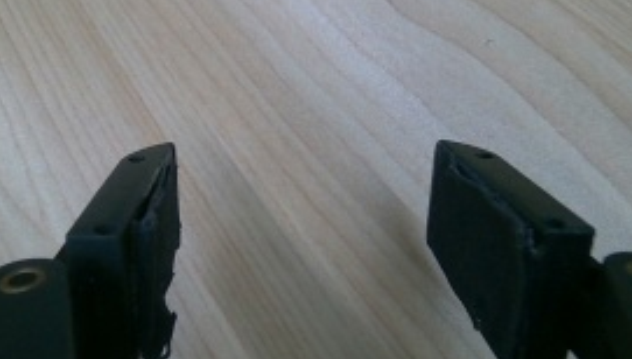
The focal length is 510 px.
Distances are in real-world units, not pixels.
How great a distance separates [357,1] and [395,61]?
0.020 meters

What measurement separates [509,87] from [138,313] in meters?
0.102

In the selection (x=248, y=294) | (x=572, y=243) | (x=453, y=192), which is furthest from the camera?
(x=248, y=294)

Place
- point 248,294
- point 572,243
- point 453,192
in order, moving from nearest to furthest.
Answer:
point 572,243
point 453,192
point 248,294

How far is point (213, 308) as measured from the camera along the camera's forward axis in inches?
4.52

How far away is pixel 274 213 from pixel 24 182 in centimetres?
6.4

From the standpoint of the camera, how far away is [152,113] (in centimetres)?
12.7

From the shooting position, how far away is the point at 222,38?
0.435 ft

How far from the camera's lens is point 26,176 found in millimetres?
122

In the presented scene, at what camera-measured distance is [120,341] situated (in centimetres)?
7.0

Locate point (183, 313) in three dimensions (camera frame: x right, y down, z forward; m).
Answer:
(-0.030, 0.030, 0.114)

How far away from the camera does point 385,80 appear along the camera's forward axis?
0.130 m

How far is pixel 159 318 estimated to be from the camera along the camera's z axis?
8.0 centimetres

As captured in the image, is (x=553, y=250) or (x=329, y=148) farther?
(x=329, y=148)

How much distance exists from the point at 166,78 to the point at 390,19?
0.201ft

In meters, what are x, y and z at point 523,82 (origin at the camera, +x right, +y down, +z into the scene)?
(0.051, -0.024, 0.130)

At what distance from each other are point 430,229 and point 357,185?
0.019 m

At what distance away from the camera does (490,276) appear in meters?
0.081

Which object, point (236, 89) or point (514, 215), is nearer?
point (514, 215)

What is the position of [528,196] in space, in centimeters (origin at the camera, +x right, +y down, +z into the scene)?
(3.1, 0.2, 7.8)

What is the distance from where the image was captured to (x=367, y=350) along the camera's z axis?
11.4 cm

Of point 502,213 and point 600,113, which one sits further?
point 600,113
